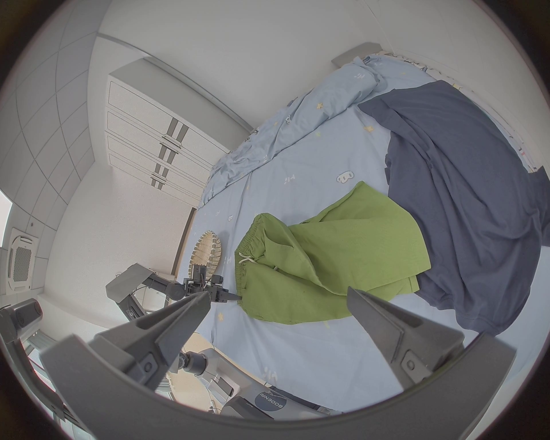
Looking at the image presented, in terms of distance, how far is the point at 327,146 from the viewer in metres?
0.48

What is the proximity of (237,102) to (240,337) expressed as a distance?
1.95m

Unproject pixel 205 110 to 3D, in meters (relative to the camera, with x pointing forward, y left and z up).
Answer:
(1.233, 0.709, 1.133)

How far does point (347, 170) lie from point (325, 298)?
0.34m

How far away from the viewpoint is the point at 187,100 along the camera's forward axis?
3.570 feet

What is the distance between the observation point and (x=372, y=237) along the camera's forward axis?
249 mm

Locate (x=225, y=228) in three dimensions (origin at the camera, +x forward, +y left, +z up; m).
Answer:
(0.768, 0.260, -0.041)

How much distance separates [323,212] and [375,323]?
0.33m

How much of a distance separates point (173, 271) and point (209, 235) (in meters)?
3.16

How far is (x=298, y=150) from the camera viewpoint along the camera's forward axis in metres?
0.60

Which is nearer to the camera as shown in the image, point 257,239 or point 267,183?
point 257,239

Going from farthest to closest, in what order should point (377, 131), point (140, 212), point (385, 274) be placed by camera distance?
point (140, 212)
point (377, 131)
point (385, 274)

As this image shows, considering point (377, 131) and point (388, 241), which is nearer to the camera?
point (388, 241)

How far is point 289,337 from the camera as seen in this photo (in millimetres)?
302

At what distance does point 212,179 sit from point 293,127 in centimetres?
87.6

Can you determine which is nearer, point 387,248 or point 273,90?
point 387,248

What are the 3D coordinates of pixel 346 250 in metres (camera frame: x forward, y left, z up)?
(0.289, -0.151, -0.063)

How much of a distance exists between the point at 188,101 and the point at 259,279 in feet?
5.62

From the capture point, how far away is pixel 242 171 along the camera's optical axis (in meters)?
0.89

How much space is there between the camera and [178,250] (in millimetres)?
3149

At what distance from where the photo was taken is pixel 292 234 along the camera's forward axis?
35.7 centimetres

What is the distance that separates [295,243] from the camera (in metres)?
0.34

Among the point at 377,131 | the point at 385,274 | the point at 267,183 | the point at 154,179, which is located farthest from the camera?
the point at 154,179
